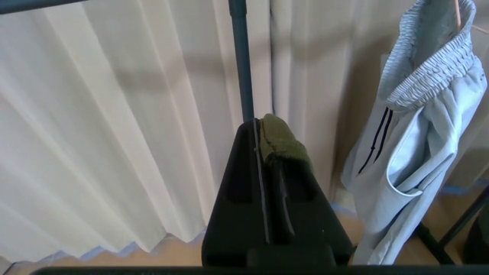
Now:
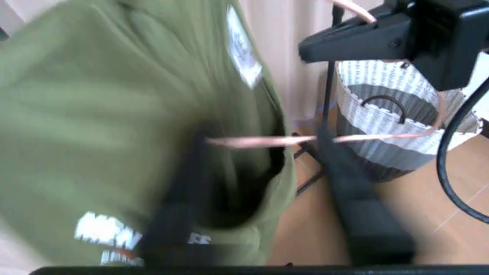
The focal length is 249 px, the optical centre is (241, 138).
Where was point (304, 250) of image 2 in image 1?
out of view
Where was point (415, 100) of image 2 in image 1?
out of view
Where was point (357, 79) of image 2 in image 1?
out of view
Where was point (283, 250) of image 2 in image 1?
out of view
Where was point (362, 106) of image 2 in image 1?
out of view
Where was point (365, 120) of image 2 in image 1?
out of view
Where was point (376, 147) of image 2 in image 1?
out of view
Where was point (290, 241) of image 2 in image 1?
out of view
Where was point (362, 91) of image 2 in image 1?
out of view
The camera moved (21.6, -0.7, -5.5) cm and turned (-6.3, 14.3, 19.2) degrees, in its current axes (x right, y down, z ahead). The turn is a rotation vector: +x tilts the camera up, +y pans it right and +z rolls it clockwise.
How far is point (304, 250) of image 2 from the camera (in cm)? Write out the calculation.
Match in image 1: out of view, so can't triangulate
Depth by eye ≈ 104.9 cm
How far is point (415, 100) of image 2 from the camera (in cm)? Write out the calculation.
Match in image 1: out of view, so can't triangulate
Depth by eye ≈ 108.2 cm
